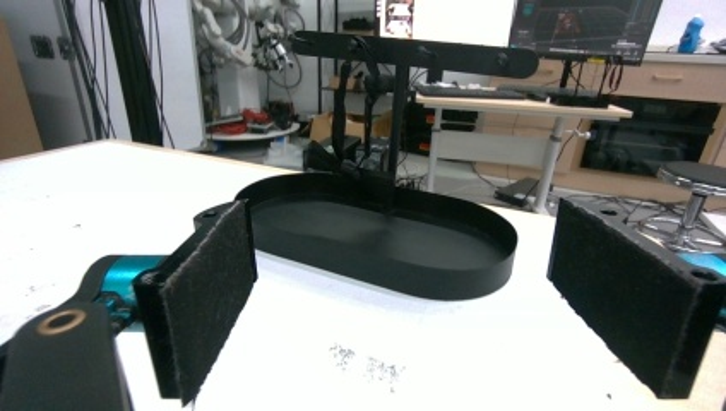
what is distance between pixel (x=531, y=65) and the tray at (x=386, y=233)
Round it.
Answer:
About 21 cm.
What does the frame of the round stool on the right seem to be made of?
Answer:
It seems to be made of shiny metal.
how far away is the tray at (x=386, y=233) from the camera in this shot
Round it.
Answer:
About 40 cm.
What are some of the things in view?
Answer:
Black stand with a tray, gripper fingers, desks, monitors, stool, cables
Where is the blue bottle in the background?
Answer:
It is on the counter at the right, next to the monitor.
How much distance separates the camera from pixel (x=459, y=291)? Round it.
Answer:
About 30 cm.
